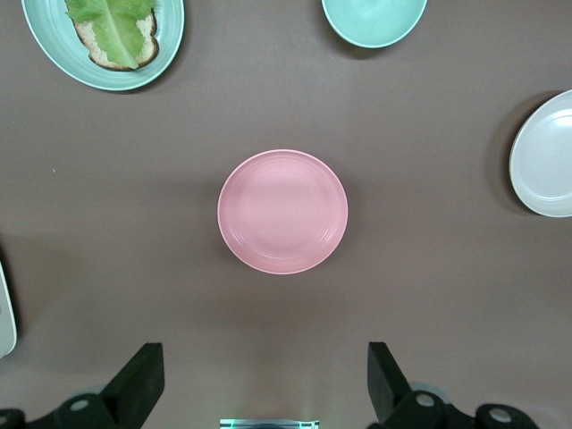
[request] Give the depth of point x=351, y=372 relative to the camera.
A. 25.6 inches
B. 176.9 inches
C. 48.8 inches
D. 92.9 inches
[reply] A
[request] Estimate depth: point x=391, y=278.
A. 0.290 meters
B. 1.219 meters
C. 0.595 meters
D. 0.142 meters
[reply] C
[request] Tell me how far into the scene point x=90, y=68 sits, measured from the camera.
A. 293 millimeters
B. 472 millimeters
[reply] B
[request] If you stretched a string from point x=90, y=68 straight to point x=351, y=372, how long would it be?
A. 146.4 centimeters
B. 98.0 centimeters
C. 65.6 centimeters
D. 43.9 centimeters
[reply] C
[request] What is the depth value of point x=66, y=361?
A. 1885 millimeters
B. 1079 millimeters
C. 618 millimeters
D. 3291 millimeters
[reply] C
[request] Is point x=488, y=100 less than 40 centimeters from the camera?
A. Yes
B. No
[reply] B
